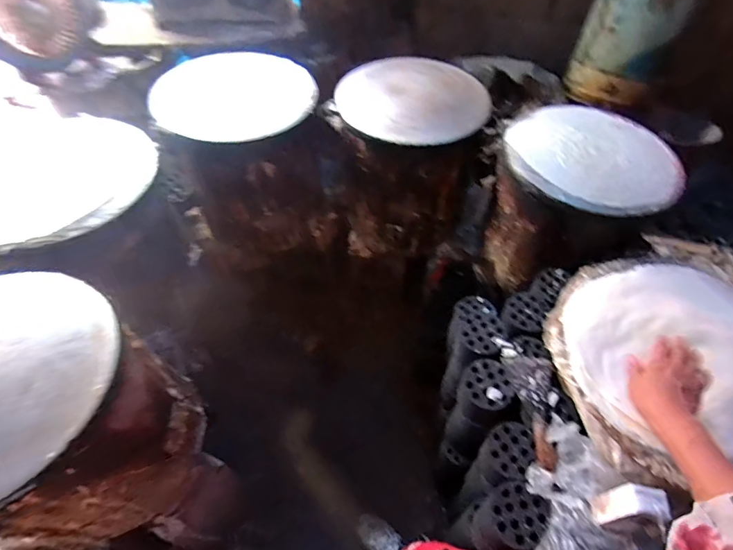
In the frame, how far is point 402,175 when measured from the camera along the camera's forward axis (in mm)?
1056

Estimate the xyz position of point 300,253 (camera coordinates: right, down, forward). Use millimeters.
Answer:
(-211, -68, 1394)

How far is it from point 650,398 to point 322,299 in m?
1.092

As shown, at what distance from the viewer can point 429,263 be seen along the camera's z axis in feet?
4.632

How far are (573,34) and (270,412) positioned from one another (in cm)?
157.6

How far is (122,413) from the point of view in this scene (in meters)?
0.693

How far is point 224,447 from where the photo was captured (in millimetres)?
1291

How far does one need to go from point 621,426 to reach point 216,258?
1124 mm

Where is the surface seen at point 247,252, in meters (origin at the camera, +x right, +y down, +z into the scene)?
(-0.351, -0.066, 1.281)

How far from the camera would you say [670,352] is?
551 millimetres

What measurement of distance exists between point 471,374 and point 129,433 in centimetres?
59.5

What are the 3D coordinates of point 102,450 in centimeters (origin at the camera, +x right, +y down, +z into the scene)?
(-40.1, 26.9, 66.4)

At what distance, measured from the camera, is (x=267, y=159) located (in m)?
1.040

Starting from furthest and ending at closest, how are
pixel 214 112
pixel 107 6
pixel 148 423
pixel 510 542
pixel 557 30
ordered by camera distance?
pixel 557 30, pixel 107 6, pixel 214 112, pixel 148 423, pixel 510 542

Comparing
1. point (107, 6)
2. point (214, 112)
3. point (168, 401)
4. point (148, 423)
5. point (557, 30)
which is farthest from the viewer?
point (557, 30)

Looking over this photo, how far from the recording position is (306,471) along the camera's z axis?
4.464 ft

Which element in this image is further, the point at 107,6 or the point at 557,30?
the point at 557,30

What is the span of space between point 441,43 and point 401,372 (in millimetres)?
1177

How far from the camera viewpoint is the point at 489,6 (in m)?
1.375

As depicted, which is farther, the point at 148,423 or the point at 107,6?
the point at 107,6

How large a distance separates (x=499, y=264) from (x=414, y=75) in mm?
518

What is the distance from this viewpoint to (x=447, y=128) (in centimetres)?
94.8

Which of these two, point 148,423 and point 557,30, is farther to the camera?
point 557,30
